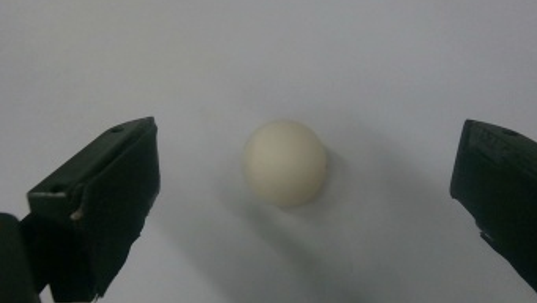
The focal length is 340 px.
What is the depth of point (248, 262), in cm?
15.9
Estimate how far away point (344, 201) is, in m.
0.17
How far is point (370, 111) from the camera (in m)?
0.20
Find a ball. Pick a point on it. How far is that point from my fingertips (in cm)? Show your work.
Where the fingertips would meet: pixel (297, 136), depth ~ 11.2 cm
Ball: pixel (285, 163), depth ~ 15.0 cm
Forward = object depth - fingertip depth = 15.0 - 11.2 = 3.8 cm
Right of the fingertips ~ -0.2 cm
Down from the fingertips ~ 1.4 cm
Distance = sqrt(forward**2 + right**2 + down**2) = sqrt(3.8**2 + (-0.2)**2 + 1.4**2) = 4.1 cm
